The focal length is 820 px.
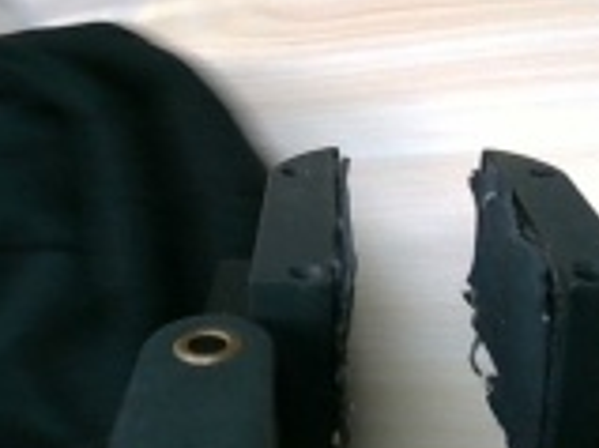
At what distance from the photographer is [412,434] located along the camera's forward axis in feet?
0.558

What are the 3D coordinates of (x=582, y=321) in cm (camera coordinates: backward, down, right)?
(-7.4, 0.9, 2.6)

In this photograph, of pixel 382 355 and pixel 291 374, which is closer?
pixel 291 374

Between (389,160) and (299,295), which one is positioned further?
(389,160)

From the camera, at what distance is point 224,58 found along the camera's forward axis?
0.246 m

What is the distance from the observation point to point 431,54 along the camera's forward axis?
8.35 inches

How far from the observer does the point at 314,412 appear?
0.261ft

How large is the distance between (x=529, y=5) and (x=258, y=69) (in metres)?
0.079

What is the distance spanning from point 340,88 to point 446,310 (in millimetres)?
72

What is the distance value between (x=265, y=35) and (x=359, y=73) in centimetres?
3.8

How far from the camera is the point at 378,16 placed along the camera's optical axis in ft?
0.741

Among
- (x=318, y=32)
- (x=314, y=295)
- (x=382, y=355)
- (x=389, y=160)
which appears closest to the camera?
(x=314, y=295)

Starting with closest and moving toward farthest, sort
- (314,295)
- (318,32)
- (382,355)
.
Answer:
1. (314,295)
2. (382,355)
3. (318,32)

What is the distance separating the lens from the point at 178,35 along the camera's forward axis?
0.852ft

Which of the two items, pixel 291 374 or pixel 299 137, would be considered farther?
pixel 299 137

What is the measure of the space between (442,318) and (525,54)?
71 mm

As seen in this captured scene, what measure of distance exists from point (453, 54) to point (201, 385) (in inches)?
6.28

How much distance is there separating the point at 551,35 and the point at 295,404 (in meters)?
0.149

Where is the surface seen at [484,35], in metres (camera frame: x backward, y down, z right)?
(-0.207, -0.049, 0.048)

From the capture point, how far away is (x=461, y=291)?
0.179 m

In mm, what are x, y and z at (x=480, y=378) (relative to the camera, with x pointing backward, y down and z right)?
(-169, 31, 37)

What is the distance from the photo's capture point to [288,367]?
0.079 meters

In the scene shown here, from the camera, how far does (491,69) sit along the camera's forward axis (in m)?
0.202
